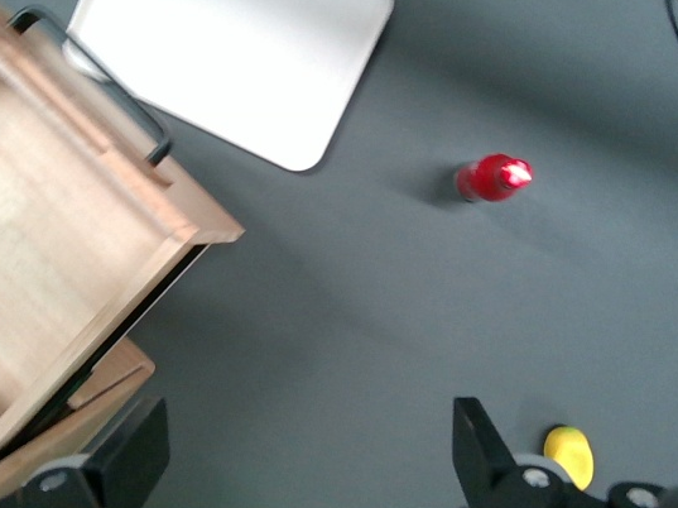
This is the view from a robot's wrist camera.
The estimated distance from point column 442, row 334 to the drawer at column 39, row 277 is 48.0 centimeters.
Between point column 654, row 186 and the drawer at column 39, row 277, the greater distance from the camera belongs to point column 654, row 186.
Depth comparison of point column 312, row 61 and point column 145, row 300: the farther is point column 312, row 61.
